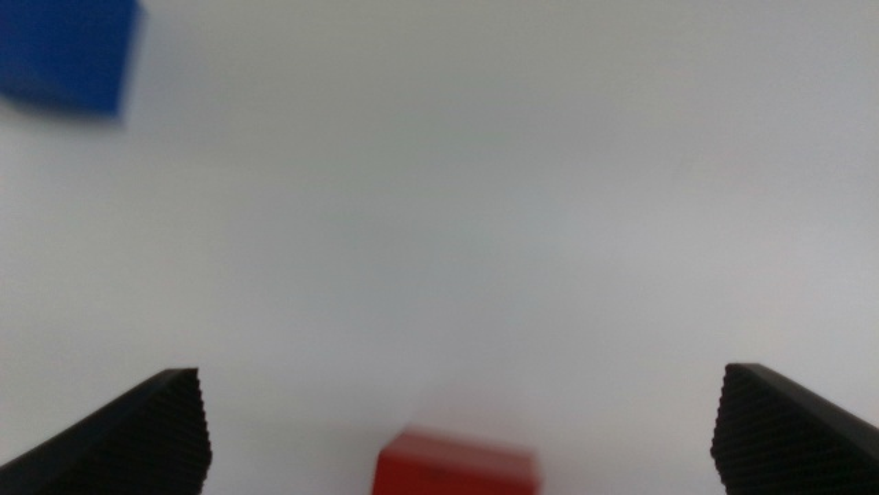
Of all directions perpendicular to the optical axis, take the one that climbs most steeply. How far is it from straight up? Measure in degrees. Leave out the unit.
81
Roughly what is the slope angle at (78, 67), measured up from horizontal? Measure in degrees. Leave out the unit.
90
